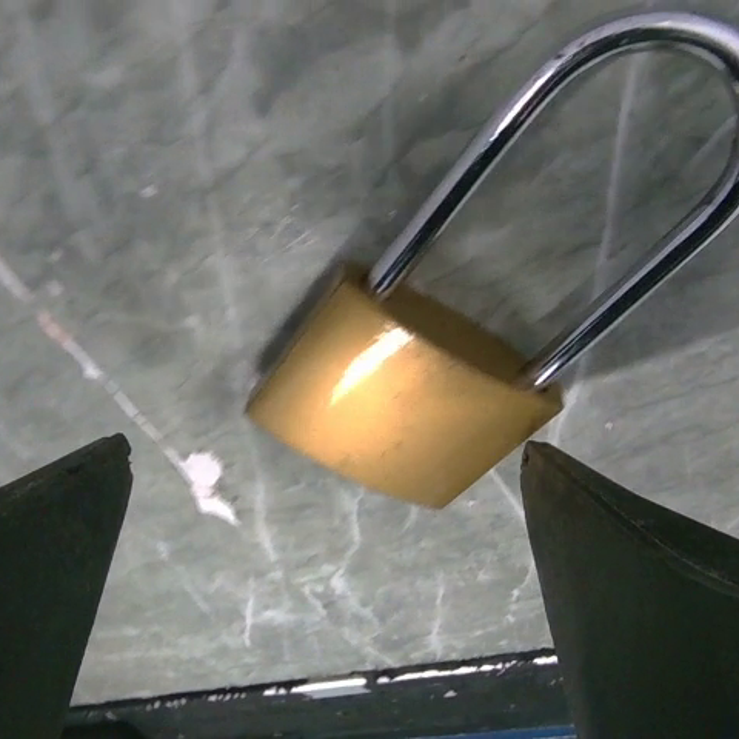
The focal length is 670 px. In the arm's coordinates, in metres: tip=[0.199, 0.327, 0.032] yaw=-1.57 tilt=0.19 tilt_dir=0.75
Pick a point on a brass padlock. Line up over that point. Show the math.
Brass padlock: pixel (396, 393)
Spot straight below the gripper: (322, 445)
Error right in the image ≈ 0.016 m
Error up in the image ≈ 0.016 m
Image right, in the arm's axes = (cos(yaw), sin(yaw)) = (cos(-1.57), sin(-1.57)) = (0.001, -1.000)
Image up, in the arm's axes = (-sin(yaw), cos(yaw)) = (1.000, 0.001)
Move = error right × image right + error up × image up = 0.016 × (0.001, -1.000) + 0.016 × (1.000, 0.001) = (0.016, -0.016) m
Target = tip + move = (0.199, 0.327) + (0.016, -0.016) = (0.215, 0.311) m
Length of the move = √(0.016² + (-0.016)²) = 0.023 m
Lined up before the move (within 0.02 m)? 0.023 ≥ 0.02, so no
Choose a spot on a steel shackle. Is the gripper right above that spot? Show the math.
Steel shackle: pixel (682, 31)
Spot straight below the gripper: (322, 445)
Error right in the image ≈ 0.056 m
Error up in the image ≈ 0.082 m
Image right, in the arm's axes = (cos(yaw), sin(yaw)) = (cos(-1.57), sin(-1.57)) = (0.001, -1.000)
Image up, in the arm's axes = (-sin(yaw), cos(yaw)) = (1.000, 0.001)
Move = error right × image right + error up × image up = 0.056 × (0.001, -1.000) + 0.082 × (1.000, 0.001) = (0.082, -0.056) m
Target = tip + move = (0.199, 0.327) + (0.082, -0.056) = (0.281, 0.271) m
Length of the move = √(0.082² + (-0.056)²) = 0.099 m
Lined up (within 0.02 m)? 0.099 ≥ 0.02, so no
